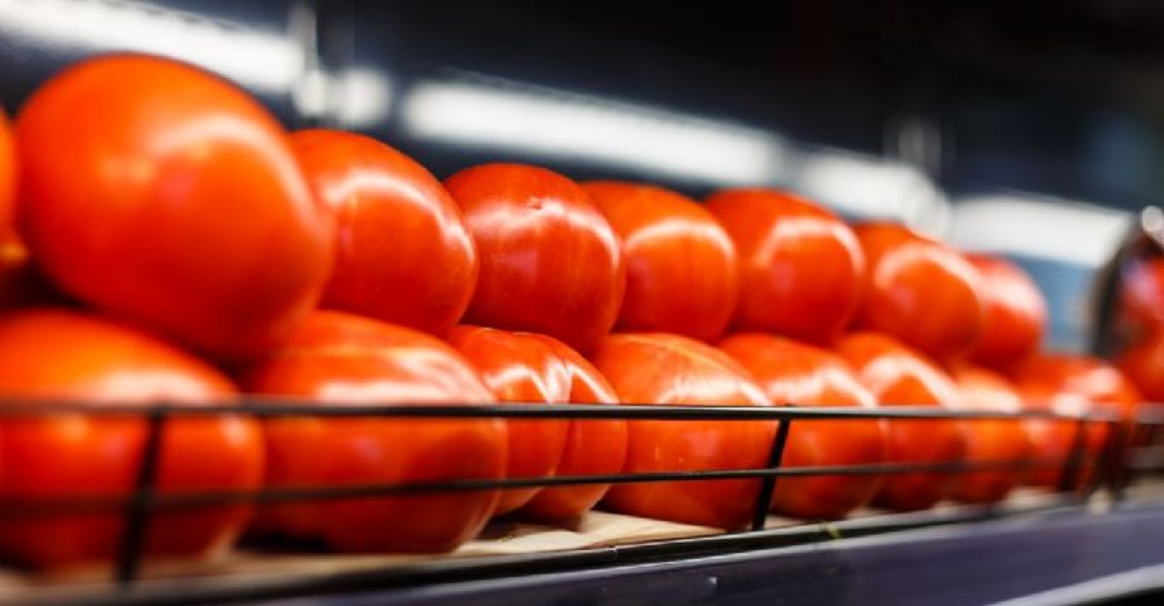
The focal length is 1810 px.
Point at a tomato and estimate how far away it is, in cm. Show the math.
Position in the image: (172, 203)
Edge pixels: (35, 94), (305, 312)
Size in the image = √((305 - 35)² + (312 - 94)²) = 347 px
Real size ≈ 8.9 cm
Distance = focal length · real size / size in the image = 1810 · 8.9 / 347 = 46.4 cm
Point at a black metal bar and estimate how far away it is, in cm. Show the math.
Position in the image: (141, 500)
Edge pixels: (125, 585), (159, 406)
Size in the image = √((159 - 125)² + (585 - 406)²) = 182 px
Real size ≈ 4.4 cm
Distance = focal length · real size / size in the image = 1810 · 4.4 / 182 = 43.8 cm
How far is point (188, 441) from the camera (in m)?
0.449
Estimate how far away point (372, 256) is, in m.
0.547
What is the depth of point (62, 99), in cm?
47.5
